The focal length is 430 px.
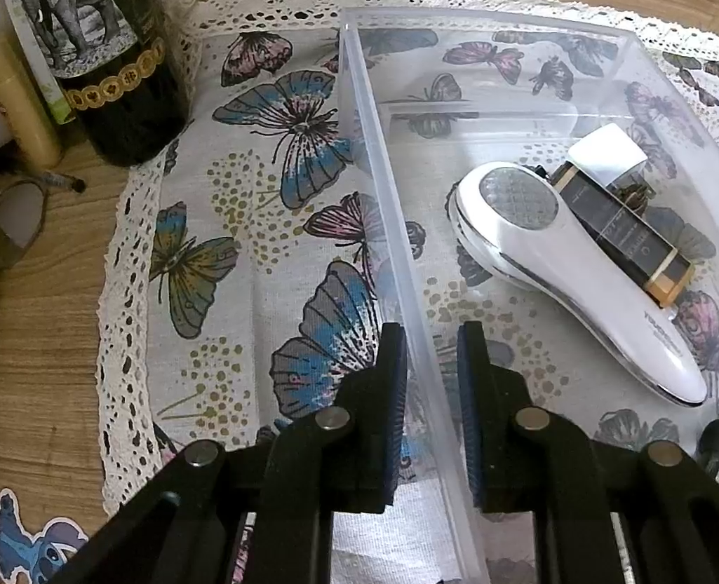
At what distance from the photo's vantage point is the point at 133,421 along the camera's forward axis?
0.526 feet

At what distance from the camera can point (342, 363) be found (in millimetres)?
173

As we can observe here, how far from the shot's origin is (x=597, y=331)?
15.4 centimetres

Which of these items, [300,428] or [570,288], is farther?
[570,288]

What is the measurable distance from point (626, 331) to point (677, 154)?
9.7cm

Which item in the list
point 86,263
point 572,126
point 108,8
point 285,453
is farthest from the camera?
point 572,126

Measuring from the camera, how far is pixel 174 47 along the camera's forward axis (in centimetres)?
22.6

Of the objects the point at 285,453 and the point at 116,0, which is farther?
the point at 116,0

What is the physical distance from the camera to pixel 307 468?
7.1 cm

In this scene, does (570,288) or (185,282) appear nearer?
(570,288)

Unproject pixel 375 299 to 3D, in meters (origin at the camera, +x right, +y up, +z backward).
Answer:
(0.007, -0.003, -0.184)

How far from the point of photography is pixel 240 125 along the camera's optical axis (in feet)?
0.733

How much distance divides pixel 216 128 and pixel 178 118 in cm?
2.7

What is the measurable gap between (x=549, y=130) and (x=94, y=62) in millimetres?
256

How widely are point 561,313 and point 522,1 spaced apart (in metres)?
0.241

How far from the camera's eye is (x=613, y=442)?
0.153 metres

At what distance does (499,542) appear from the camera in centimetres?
13.9

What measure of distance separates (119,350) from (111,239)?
0.068m

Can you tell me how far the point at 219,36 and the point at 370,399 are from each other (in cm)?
24.8

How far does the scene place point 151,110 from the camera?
204 mm

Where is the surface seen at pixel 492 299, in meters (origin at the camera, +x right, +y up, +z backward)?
(0.058, -0.004, -0.183)

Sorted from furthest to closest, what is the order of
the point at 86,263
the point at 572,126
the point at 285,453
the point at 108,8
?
the point at 572,126, the point at 86,263, the point at 108,8, the point at 285,453

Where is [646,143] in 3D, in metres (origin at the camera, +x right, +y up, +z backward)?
(0.152, 0.076, -0.182)
